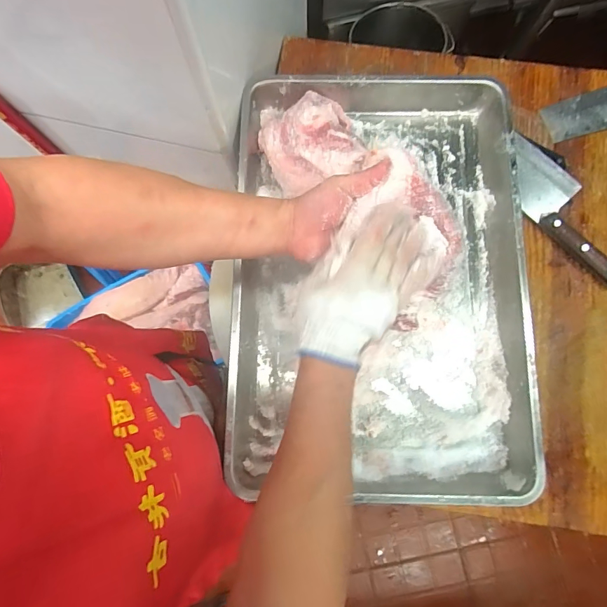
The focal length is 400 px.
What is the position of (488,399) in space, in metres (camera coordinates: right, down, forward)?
(0.255, 0.131, 0.547)

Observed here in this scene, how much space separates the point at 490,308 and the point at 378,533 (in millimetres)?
1081

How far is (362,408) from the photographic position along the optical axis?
1.781 ft

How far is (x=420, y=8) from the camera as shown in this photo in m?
1.129

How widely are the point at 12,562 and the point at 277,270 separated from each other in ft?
1.438

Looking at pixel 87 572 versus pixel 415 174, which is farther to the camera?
pixel 415 174

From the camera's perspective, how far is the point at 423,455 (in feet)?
1.738

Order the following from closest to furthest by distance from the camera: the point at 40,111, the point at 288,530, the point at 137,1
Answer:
1. the point at 288,530
2. the point at 137,1
3. the point at 40,111

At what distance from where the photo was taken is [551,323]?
66.7cm

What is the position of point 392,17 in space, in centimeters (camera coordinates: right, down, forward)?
(25.5, -81.7, 113.7)

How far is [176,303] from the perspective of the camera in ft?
3.700

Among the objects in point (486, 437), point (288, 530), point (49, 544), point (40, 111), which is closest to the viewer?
point (49, 544)

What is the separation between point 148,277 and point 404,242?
898 millimetres

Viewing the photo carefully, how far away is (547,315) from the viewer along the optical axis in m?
0.670

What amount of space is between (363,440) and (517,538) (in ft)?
4.253

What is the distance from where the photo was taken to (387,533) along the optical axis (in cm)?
133.6

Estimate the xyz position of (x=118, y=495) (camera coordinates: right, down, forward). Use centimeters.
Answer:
(-12.1, 12.5, 26.1)

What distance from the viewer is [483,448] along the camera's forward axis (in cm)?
53.6

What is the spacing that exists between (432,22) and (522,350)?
1040 millimetres

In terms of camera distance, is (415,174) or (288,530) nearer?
(288,530)

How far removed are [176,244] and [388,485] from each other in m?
0.385

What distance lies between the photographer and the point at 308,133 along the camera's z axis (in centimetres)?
55.5

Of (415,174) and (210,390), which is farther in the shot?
(210,390)
